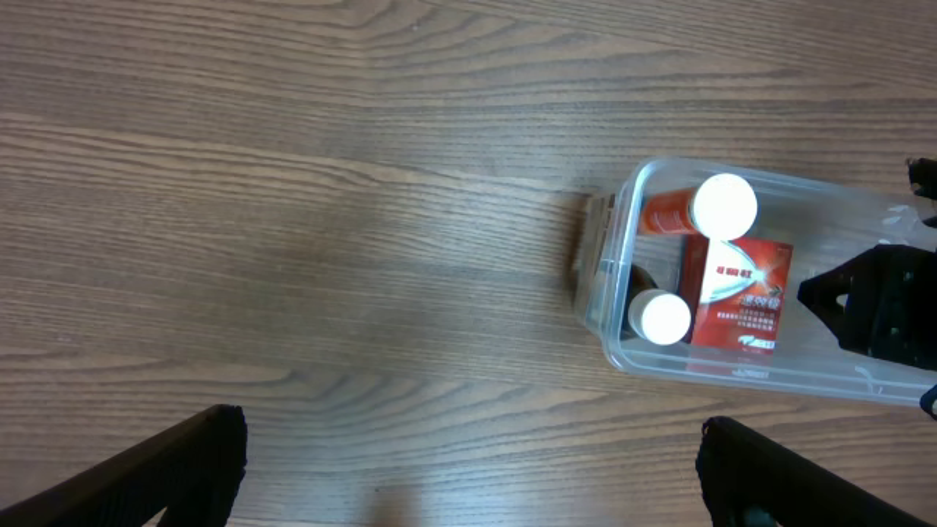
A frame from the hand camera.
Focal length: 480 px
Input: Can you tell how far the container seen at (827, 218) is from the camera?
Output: 403 mm
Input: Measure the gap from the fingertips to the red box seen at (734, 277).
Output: 327 mm
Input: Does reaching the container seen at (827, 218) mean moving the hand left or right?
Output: Right
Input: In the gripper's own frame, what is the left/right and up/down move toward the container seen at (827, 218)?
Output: Right by 306 mm and down by 70 mm
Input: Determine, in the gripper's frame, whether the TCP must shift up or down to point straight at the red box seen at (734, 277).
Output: Down
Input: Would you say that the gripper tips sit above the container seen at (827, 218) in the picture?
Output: No
